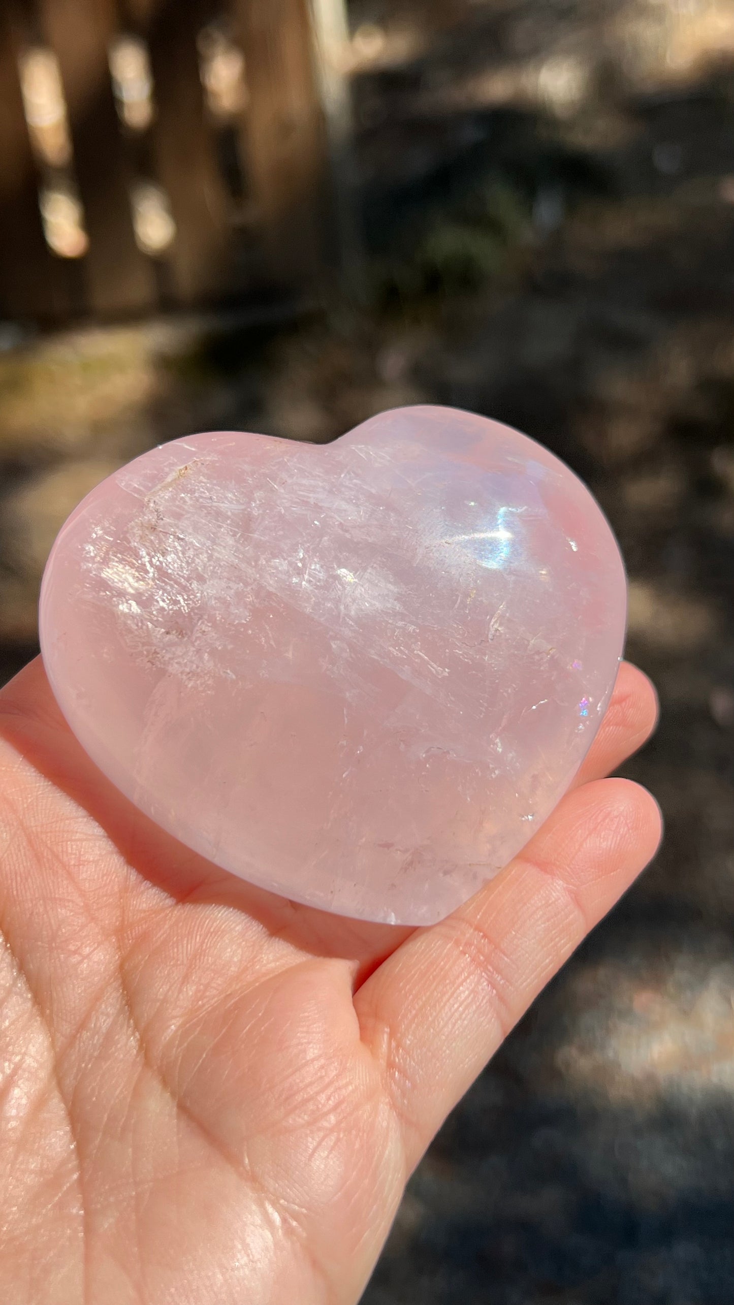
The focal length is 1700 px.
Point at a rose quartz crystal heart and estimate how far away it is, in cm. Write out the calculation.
Pixel: (342, 650)
Endpoints: (40, 638), (616, 662)
Apparent size = sqrt((616 - 40)^2 + (662 - 638)^2) = 576 px
True size: about 7.4 cm
Distance = focal length * true size / apparent size = 1700 * 7.4 / 576 = 21.8 cm
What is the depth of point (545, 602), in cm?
22.3
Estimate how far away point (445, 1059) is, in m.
0.212
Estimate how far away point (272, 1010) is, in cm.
20.7
